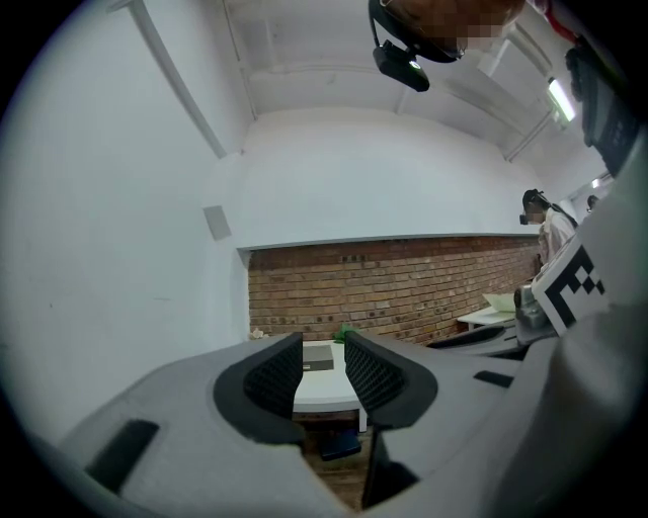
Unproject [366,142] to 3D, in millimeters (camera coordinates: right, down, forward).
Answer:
(387, -1088, 1204)

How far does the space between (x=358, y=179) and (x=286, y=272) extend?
0.899 m

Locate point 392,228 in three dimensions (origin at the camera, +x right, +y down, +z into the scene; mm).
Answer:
(470, -206, 999)

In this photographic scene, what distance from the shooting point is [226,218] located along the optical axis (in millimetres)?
869

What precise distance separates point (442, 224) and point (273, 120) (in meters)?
1.982

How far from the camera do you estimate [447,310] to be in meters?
0.991

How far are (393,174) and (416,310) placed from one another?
109.4 centimetres

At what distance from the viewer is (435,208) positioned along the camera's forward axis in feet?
3.413

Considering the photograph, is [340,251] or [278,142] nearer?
[340,251]

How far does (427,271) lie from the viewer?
1071 millimetres

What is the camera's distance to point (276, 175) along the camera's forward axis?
3.611 ft

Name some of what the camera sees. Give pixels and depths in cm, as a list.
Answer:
- box [318, 357]: 58.8 cm

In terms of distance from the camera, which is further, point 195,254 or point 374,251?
point 374,251

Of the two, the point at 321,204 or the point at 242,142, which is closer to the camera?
the point at 321,204

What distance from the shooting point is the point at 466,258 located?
1.092 meters

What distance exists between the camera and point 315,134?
4.035 ft

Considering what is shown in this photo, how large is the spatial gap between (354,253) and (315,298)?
43.7 cm

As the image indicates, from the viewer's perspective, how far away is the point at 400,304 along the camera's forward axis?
101.6 centimetres
